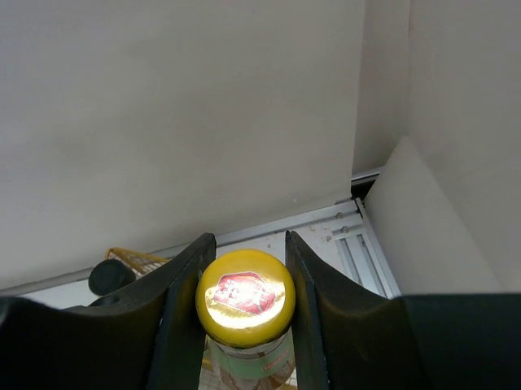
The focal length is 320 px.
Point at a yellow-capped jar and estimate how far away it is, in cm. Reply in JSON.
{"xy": [245, 298], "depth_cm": 9.7}
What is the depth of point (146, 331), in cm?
6.2
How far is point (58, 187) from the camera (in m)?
0.44
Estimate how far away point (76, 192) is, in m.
0.45
